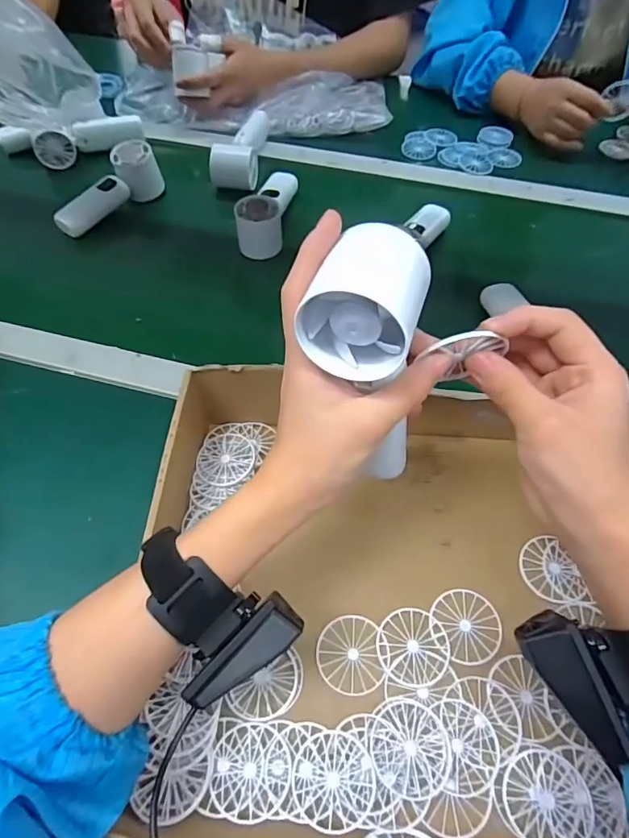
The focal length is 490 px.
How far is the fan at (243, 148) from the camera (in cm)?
69.4
